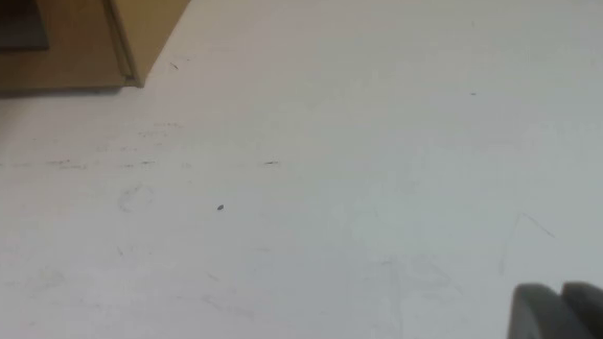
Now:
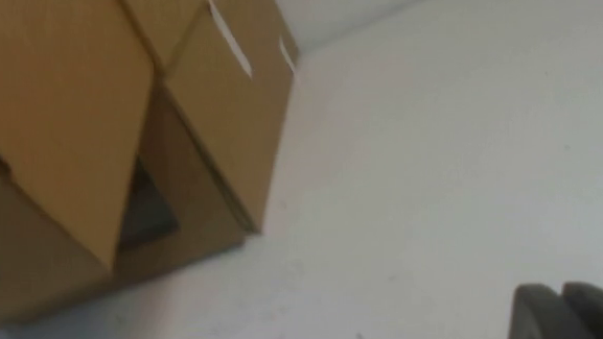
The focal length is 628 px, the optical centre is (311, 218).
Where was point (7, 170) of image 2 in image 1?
out of view
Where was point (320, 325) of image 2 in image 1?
[182, 190]
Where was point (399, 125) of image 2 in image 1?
[318, 25]
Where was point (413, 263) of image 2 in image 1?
[295, 156]
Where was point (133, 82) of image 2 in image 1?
out of view
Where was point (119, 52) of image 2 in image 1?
out of view
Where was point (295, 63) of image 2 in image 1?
out of view
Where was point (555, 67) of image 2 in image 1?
[481, 19]
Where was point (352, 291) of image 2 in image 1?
[226, 167]
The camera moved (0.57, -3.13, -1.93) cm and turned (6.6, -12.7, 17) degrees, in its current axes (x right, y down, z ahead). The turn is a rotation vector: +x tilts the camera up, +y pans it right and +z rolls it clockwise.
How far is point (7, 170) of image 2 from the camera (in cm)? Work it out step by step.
In image 1: out of view, so can't triangulate
Depth by eye ≈ 27.8 cm
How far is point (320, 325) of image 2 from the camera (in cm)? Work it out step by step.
In image 1: (182, 190)
Lens distortion: small
Without the rotation = (182, 190) rotated by (-6.6, 12.7, -17) degrees = (329, 279)
Shift in y = 279 - 325 = -46 px
Pixels from centre = 279 - 218 = 61 px
Depth = (focal length × move down - pixels from centre × move ahead) / shift = (628 × (-3.13) - 61 × (-1.93)) / (-46) = (-1965.64 - (-117.73)) / (-46) = -1847.91 / (-46) = 40.2 cm
